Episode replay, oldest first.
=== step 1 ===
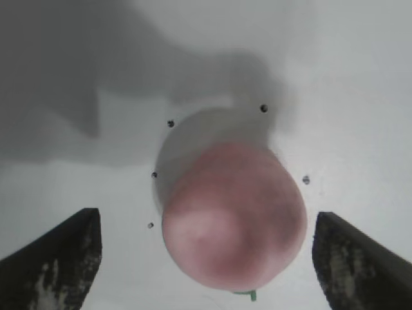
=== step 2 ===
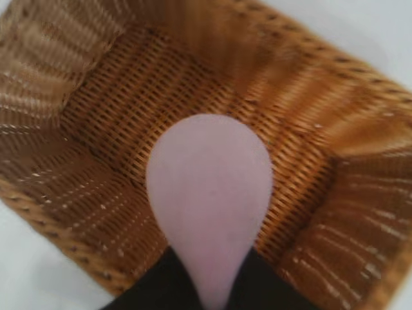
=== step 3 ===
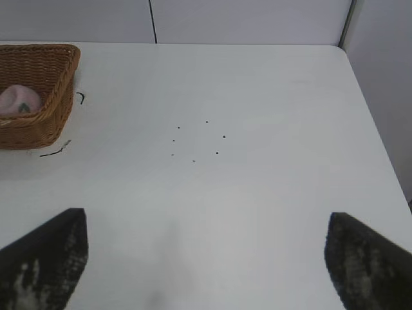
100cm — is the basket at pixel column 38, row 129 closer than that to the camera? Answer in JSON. {"answer": true}
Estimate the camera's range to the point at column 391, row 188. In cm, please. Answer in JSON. {"answer_cm": 43.6}
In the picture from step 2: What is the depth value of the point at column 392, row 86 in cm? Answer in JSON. {"answer_cm": 19.0}
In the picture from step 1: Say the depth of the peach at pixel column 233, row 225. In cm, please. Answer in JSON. {"answer_cm": 14.0}
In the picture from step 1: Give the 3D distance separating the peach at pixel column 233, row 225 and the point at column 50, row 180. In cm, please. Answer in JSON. {"answer_cm": 9.8}
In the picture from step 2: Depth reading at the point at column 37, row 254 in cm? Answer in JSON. {"answer_cm": 25.3}
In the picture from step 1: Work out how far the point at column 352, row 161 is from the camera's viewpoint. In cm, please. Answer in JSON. {"answer_cm": 17.0}
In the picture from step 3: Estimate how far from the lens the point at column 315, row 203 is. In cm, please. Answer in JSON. {"answer_cm": 41.8}
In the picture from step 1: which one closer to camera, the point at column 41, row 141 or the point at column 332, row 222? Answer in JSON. {"answer": "point at column 332, row 222"}
